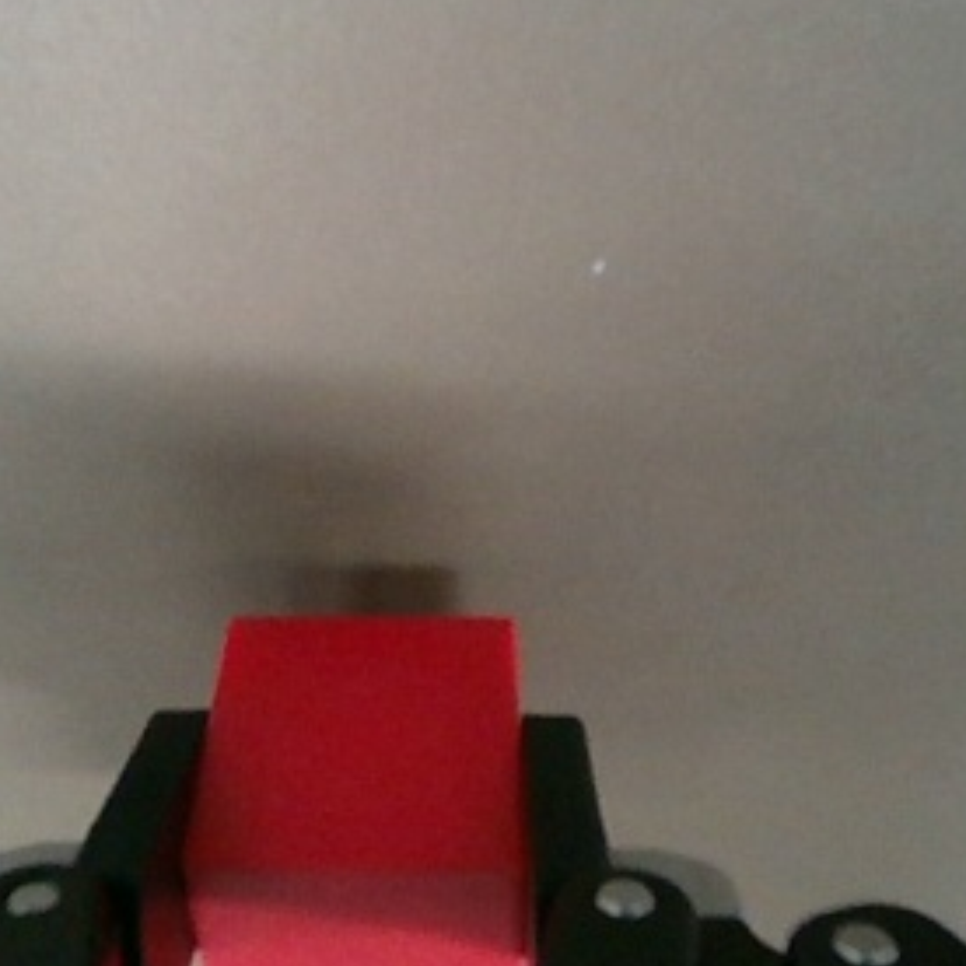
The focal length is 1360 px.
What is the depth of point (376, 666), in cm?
14.6
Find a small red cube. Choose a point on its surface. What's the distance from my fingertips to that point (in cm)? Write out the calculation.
Where the fingertips would meet: at (363, 849), depth ≈ 16.4 cm
Small red cube: at (358, 820), depth ≈ 13.1 cm
Forward = object depth − fingertip depth = 13.1 − 16.4 = -3.3 cm
Right of the fingertips ≈ 0.2 cm
Down from the fingertips ≈ -1.5 cm
Distance = √(forward² + right² + down²) = √((-3.3)² + 0.2² + (-1.5)²) = 3.6 cm
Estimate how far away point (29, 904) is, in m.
0.116
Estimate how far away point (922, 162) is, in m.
0.133
